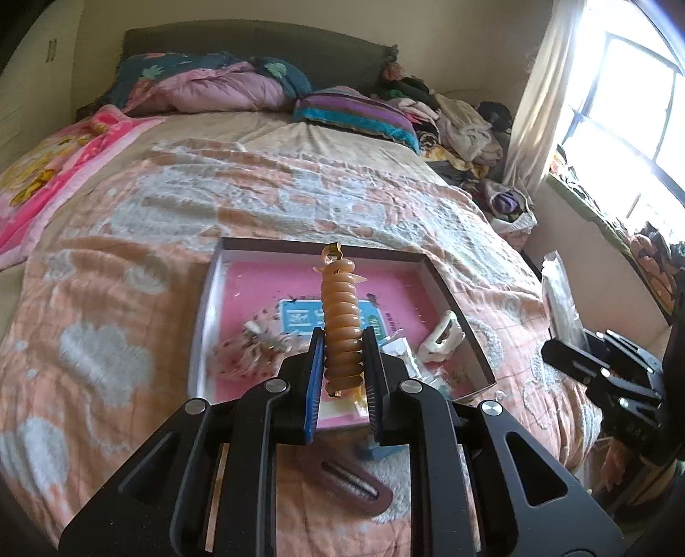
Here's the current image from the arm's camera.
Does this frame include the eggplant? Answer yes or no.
No

Compare point <368, 456> with the tray at <436, 293>: which one is closer to the camera?
Point <368, 456>

Identify whichever of the shallow pink-lined box at <422, 274> and point <220, 155> lies farther from the camera.
Point <220, 155>

